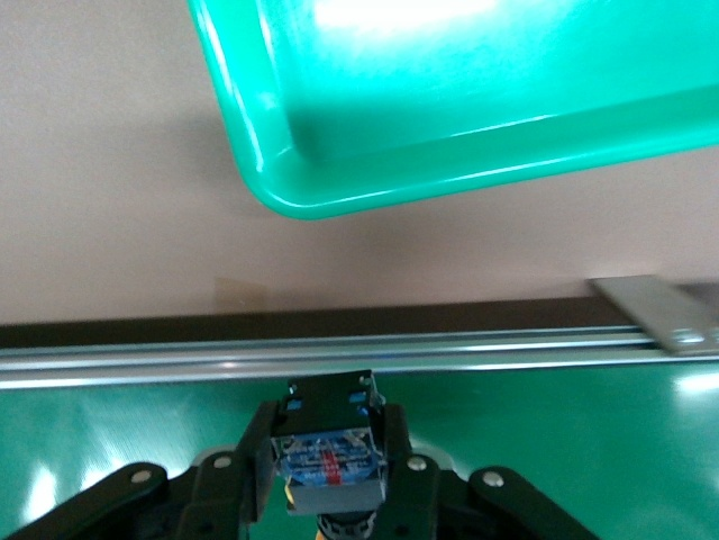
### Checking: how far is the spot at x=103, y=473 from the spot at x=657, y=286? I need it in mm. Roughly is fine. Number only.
303

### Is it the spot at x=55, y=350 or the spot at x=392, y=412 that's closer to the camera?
spot at x=392, y=412

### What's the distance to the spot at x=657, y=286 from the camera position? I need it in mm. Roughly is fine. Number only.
213

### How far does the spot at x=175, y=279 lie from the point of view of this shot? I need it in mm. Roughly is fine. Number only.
237

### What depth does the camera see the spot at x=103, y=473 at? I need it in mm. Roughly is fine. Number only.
232

